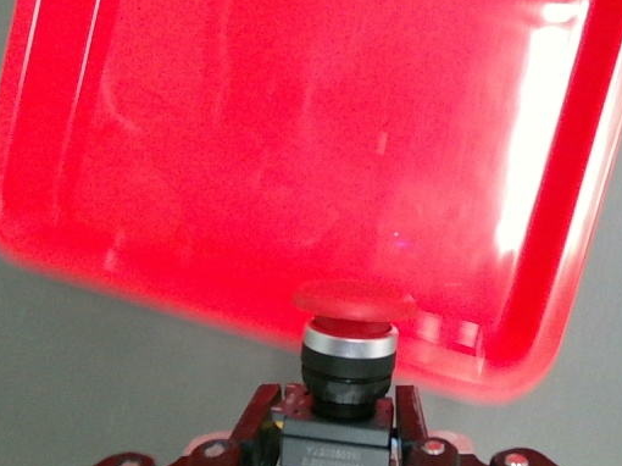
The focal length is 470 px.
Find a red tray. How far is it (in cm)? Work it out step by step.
Location: (279, 138)
Endpoints: (13, 16), (605, 189)
Size in the image = √((605 - 13)² + (189 - 16)²) = 617 px
Physical size ≈ 33.3 cm
Distance = focal length × physical size / size in the image = 470 × 33.3 / 617 = 25.4 cm
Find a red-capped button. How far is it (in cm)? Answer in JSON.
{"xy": [346, 343], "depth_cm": 13.1}
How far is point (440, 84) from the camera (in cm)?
26.8
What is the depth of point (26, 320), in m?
0.301
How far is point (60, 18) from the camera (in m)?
0.273
